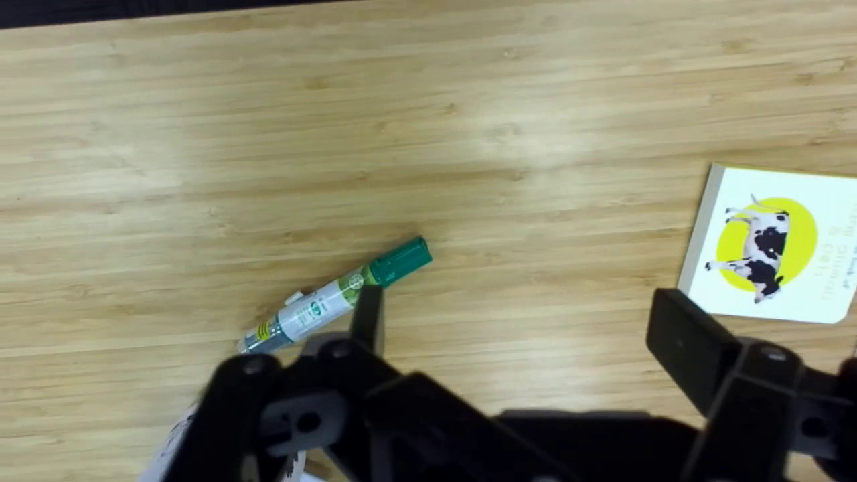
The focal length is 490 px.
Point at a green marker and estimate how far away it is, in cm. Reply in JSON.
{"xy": [310, 310], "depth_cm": 28.8}
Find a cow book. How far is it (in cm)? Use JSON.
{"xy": [768, 268], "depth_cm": 29.8}
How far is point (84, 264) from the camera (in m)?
0.300
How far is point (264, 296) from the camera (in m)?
0.309
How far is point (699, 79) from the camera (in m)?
0.275
